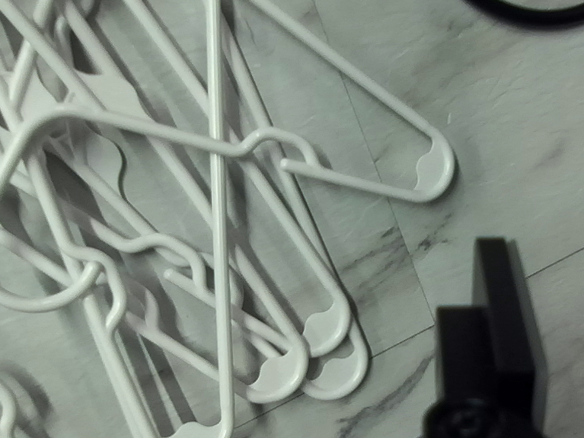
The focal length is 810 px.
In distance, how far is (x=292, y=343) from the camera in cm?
37.6

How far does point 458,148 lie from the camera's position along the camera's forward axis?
0.408 metres

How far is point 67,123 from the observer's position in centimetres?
35.1

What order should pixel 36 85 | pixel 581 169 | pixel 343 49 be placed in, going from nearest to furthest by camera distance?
pixel 36 85, pixel 343 49, pixel 581 169

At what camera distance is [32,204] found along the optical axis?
13.73 inches

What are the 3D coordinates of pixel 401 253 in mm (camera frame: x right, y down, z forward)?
(55, 17, 401)

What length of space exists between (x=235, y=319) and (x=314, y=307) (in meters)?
0.039

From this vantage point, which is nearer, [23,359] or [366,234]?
[23,359]

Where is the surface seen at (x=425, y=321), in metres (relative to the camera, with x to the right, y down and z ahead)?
(0.069, 0.053, 0.408)

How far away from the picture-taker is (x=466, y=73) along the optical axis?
0.405m

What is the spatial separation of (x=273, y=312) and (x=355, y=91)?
112 millimetres

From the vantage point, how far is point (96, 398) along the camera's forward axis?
1.198 feet

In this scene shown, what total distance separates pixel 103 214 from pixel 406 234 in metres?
0.144

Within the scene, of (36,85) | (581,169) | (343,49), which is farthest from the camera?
(581,169)

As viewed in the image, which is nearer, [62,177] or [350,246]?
[62,177]

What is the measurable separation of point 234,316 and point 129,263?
5.2cm

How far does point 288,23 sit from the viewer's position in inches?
14.72

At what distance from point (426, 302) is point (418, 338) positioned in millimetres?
19

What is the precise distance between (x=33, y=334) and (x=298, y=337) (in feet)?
0.372

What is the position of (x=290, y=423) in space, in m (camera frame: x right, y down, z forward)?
(0.000, 0.100, 0.393)

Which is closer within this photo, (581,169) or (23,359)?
(23,359)

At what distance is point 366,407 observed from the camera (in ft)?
1.320

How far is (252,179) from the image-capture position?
1.221 feet
